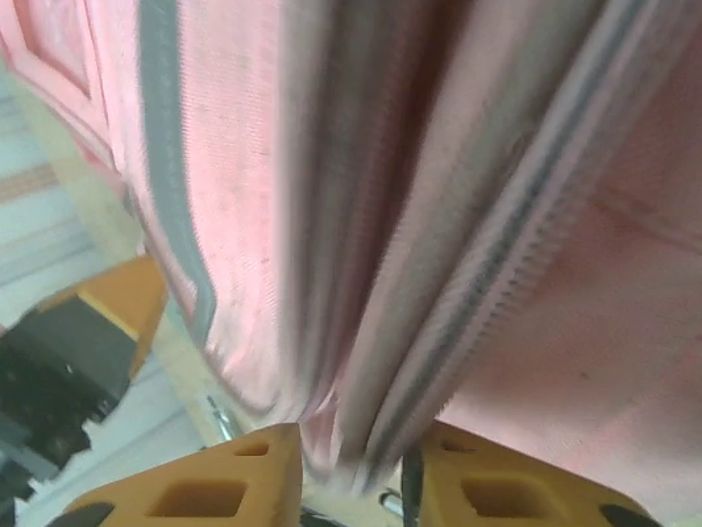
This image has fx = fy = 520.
* **lens-to-point column 246, row 506 distance (mm):** 64
* **point column 125, row 340 vs point column 119, row 476 farther:** point column 119, row 476
* **farther from viewpoint point column 5, row 138 vs point column 374, row 327:** point column 5, row 138
